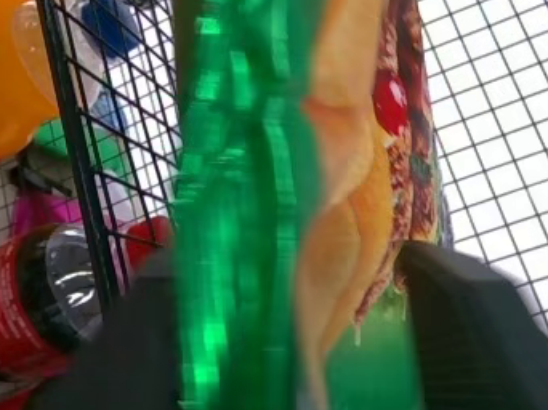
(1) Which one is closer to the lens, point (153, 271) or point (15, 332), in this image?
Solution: point (153, 271)
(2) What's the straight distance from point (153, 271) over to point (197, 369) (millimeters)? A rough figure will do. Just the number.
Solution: 20
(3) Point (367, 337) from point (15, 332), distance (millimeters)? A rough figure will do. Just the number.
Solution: 195
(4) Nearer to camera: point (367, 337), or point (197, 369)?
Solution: point (197, 369)
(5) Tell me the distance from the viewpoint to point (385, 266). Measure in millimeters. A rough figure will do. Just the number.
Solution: 104
